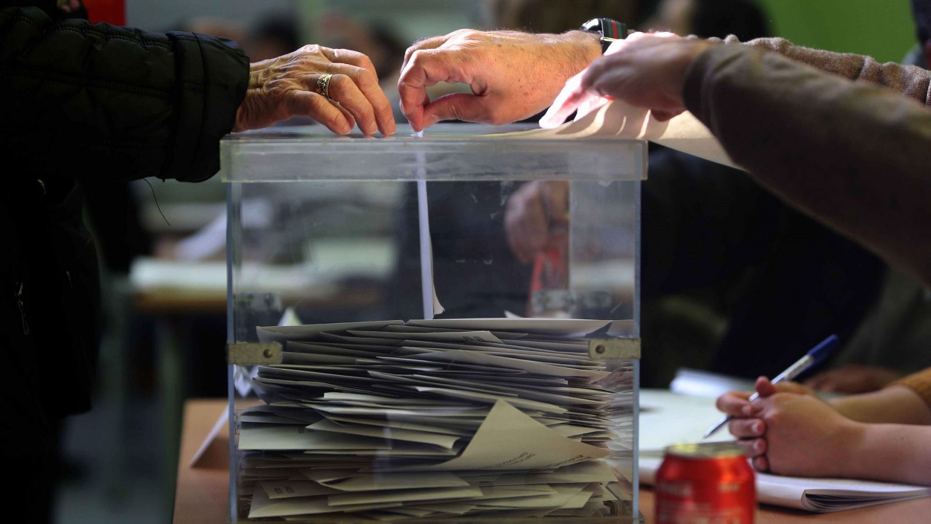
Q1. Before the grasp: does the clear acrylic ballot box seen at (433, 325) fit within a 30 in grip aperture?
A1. Yep

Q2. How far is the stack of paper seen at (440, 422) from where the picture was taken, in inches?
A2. Looks like 41.1 in.

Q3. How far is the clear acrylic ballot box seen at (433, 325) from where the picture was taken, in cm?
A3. About 107.7 cm from the camera.

